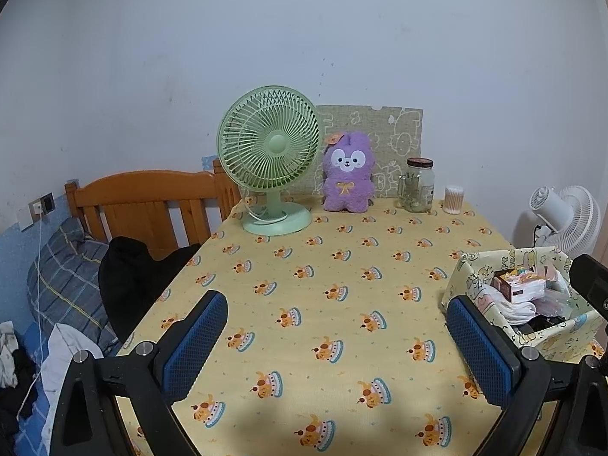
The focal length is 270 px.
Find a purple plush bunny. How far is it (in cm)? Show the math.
Pixel: (348, 160)
Opposite edges: (348, 132), (348, 211)
Span in the image = 211 − 132 = 79 px
Actual span ≈ 22.2 cm
Distance = focal length × actual span ÷ span in the image = 270 × 22.2 ÷ 79 = 75.9 cm
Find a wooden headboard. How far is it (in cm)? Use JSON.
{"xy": [133, 201], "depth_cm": 79.0}
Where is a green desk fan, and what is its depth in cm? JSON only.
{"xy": [269, 135], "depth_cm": 46.9}
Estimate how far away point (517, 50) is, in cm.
60.0
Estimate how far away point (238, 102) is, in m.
0.430
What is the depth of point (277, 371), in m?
0.268
